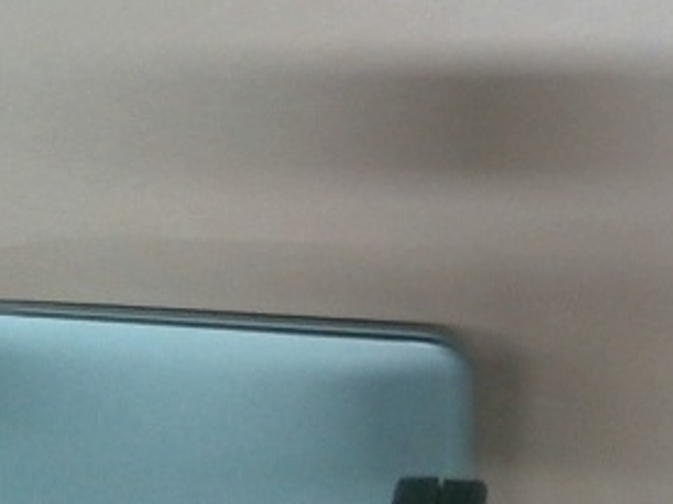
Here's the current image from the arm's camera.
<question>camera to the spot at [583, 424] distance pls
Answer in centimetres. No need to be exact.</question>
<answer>The camera is 25 centimetres from the spot at [583, 424].</answer>
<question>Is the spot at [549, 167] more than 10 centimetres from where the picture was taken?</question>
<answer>yes</answer>
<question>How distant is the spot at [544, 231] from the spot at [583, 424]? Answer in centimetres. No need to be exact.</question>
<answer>I get 5 centimetres.</answer>
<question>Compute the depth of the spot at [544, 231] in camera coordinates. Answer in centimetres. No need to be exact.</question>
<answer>Estimated at 24 centimetres.</answer>
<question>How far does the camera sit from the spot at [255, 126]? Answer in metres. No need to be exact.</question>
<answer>The depth is 0.25 metres.</answer>
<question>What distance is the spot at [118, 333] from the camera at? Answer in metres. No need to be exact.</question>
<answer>Roughly 0.27 metres from the viewpoint.</answer>
